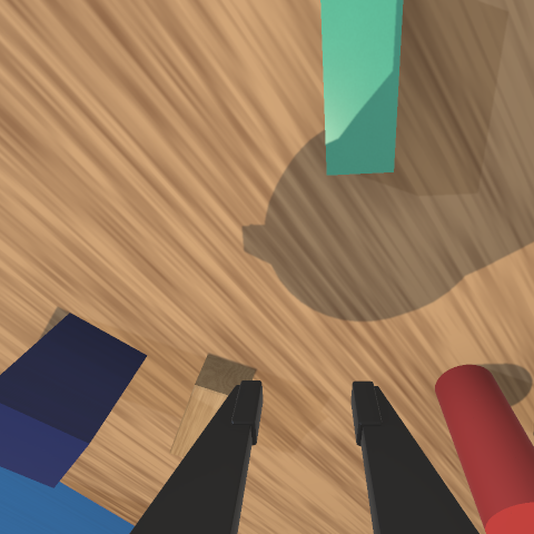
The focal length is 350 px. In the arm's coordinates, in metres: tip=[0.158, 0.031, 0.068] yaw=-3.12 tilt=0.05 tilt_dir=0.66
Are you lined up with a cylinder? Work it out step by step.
Cylinder: at (498, 457)
Where the gripper would land: (313, 278)
Gap right in the image ≈ 0.085 m
Gap up in the image ≈ -0.057 m
Image right, in the arm's axes = (cos(yaw), sin(yaw)) = (cos(-3.12), sin(-3.12)) = (-1.000, -0.022)
Image up, in the arm's axes = (-sin(yaw), cos(yaw)) = (0.022, -1.000)
Move = gap right * image right + gap up * image up = 0.085 * (-1.000, -0.022) + (-0.057) * (0.022, -1.000) = (-0.086, 0.055) m
Target = tip + move = (0.158, 0.031) + (-0.086, 0.055) = (0.072, 0.086) m
Length of the move = sqrt((-0.086)^2 + 0.055^2) = 0.102 m
Lined up (within 0.02 m)? 0.102 >= 0.02, so no
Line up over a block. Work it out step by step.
Block: at (207, 399)
Where the gripper would land: (313, 278)
Gap right in the image ≈ -0.056 m
Gap up in the image ≈ -0.064 m
Image right, in the arm's axes = (cos(yaw), sin(yaw)) = (cos(-3.12), sin(-3.12)) = (-1.000, -0.022)
Image up, in the arm's axes = (-sin(yaw), cos(yaw)) = (0.022, -1.000)
Move = gap right * image right + gap up * image up = -0.056 * (-1.000, -0.022) + (-0.064) * (0.022, -1.000) = (0.055, 0.065) m
Target = tip + move = (0.158, 0.031) + (0.055, 0.065) = (0.213, 0.096) m
Length of the move = sqrt(0.055^2 + 0.065^2) = 0.085 m
Lined up before moving (within 0.02 m)? 0.085 >= 0.02, so no
